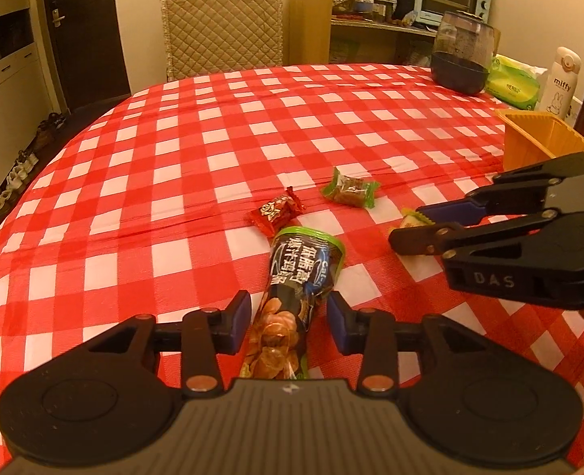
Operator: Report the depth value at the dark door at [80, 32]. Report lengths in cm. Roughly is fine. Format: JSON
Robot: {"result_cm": 169}
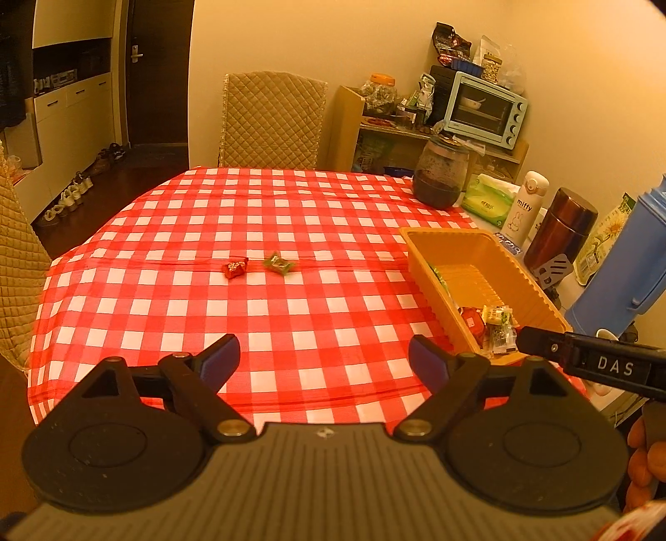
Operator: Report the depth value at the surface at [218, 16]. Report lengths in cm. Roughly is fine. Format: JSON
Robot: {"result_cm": 101}
